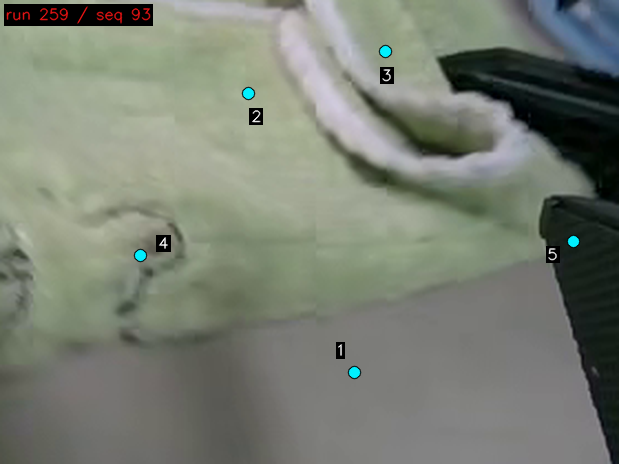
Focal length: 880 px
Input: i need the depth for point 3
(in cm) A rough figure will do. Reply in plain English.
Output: It's 28 cm away.
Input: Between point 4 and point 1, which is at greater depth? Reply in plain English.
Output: Farther: point 1
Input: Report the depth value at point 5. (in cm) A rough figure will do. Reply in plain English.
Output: Roughly 10 cm.
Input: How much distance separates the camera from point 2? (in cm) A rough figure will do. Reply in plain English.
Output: About 25 cm from the camera.
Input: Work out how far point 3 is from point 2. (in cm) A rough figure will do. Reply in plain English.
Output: About 6 cm apart.
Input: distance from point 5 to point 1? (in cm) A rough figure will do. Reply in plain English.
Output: My estimate is 12 cm.
